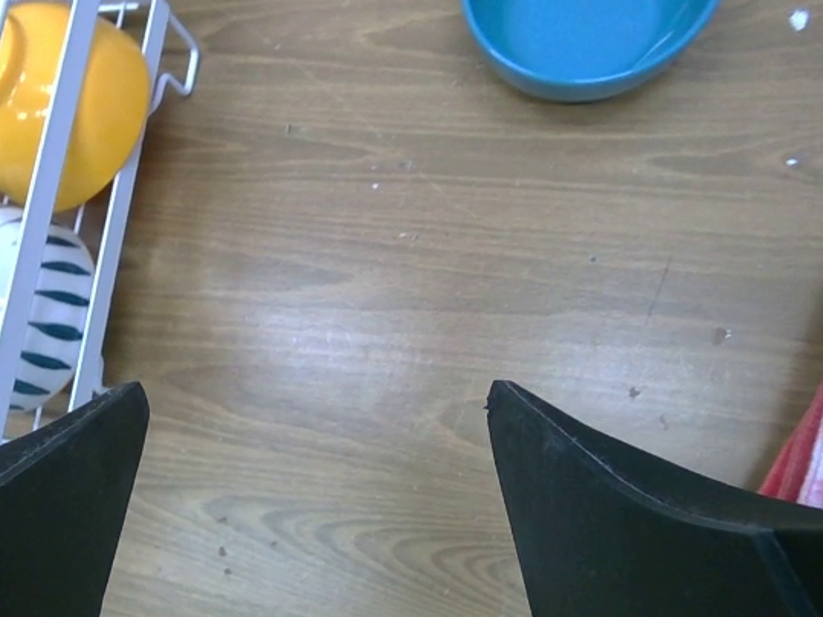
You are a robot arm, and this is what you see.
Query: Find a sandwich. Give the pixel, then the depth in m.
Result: No sandwich in view, so I can't say.
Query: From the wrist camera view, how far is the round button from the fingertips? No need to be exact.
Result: I'd need a view that shows the round button, and this one doesn't.
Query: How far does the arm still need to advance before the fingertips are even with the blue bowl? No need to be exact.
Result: 0.24m more.
